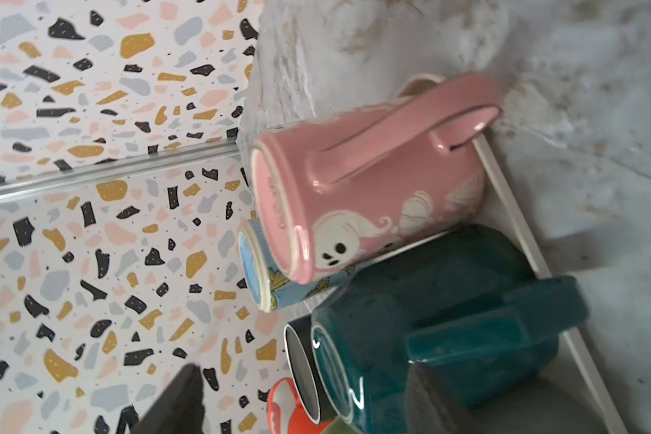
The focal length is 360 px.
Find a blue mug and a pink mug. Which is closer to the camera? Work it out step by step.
Blue mug: at (265, 275), depth ≈ 31.4 cm
Pink mug: at (366, 188), depth ≈ 18.0 cm
Depths: 18.0 < 31.4
Answer: pink mug
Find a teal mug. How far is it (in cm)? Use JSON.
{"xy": [426, 332], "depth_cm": 15.8}
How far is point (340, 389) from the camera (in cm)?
17.6
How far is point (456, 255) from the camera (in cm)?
20.0
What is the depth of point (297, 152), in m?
0.178
